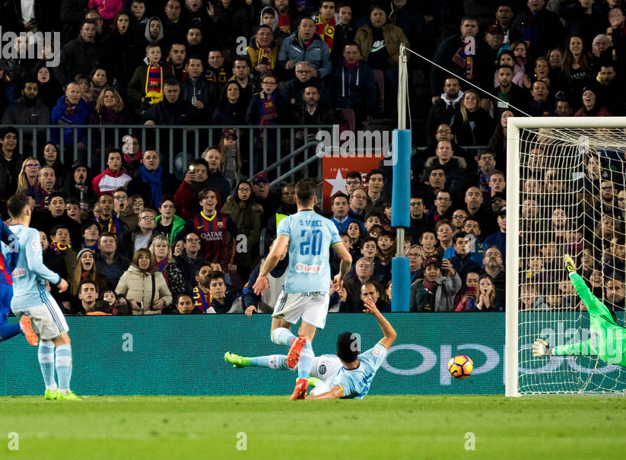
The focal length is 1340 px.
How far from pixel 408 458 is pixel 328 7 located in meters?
8.92

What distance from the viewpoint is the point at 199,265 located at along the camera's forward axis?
1426 centimetres

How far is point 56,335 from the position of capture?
1186cm

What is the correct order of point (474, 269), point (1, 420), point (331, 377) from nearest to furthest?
point (1, 420) → point (331, 377) → point (474, 269)

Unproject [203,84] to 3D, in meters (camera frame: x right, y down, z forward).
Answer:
(-1.30, -1.72, 15.93)

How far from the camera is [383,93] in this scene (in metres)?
16.3

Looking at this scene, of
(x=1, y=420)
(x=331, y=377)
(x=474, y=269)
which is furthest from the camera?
(x=474, y=269)

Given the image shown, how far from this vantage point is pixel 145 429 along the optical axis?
366 inches

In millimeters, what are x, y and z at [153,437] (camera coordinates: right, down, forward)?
(-1056, 1373, 8994)

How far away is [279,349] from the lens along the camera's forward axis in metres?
13.2

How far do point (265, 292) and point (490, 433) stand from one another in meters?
5.41

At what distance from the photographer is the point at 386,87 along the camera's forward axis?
16.3 meters

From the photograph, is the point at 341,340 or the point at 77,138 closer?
the point at 341,340

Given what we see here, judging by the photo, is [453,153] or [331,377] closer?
[331,377]

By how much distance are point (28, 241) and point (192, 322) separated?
91.1 inches

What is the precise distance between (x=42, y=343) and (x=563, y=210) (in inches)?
202

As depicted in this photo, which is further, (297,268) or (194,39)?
(194,39)

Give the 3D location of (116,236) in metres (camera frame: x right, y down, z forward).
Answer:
(-2.14, 0.07, 14.73)

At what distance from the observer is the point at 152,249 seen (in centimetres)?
1428

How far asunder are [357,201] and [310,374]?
3051 millimetres

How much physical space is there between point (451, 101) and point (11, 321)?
5.58 metres

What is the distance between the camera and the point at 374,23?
16.4 meters

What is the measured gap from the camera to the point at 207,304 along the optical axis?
13.8 m
